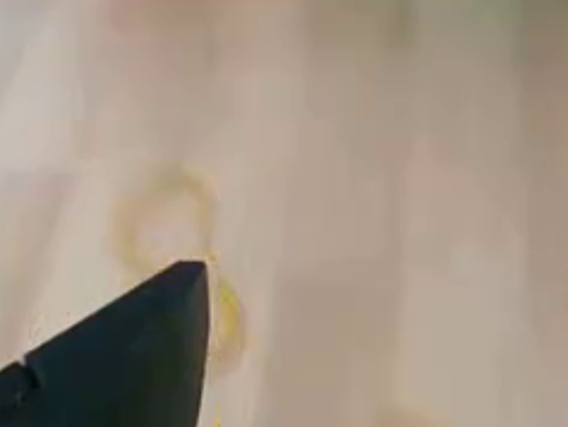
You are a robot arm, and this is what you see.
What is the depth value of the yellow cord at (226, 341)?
approximately 285 millimetres
